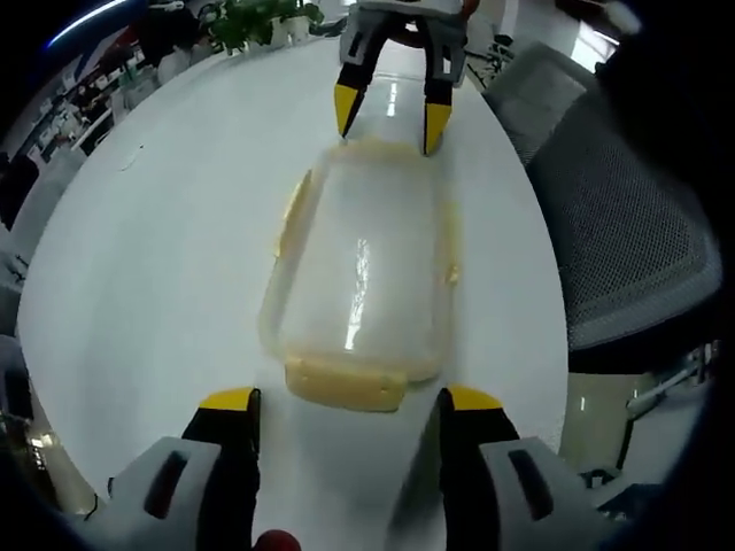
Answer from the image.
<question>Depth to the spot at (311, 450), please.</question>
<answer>The spot at (311, 450) sits about 10.4 cm away.</answer>
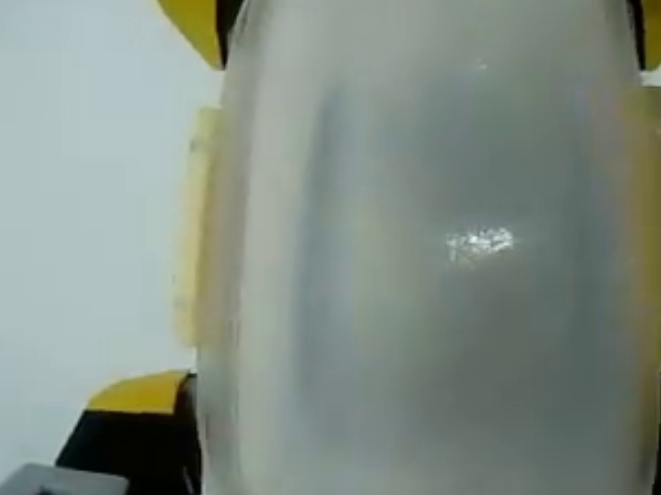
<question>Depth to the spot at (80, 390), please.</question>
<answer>The spot at (80, 390) sits about 22.1 cm away.</answer>
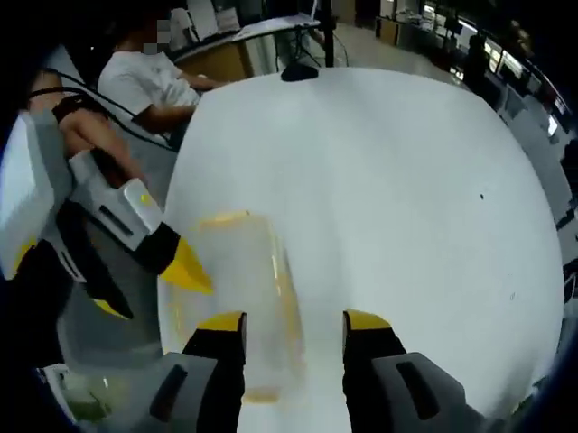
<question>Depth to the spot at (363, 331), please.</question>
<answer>The spot at (363, 331) sits about 7.8 cm away.</answer>
